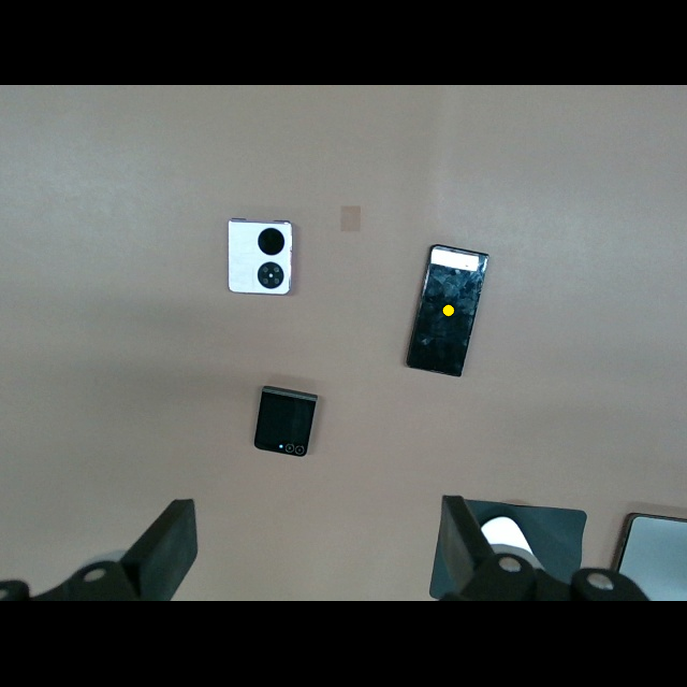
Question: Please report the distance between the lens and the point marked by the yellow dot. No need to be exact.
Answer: About 52cm from the camera.

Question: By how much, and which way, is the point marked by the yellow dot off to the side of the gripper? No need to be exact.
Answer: Around 14cm right.

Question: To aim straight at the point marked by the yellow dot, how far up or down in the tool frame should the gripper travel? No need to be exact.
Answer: That's 8cm up, gripper frame.

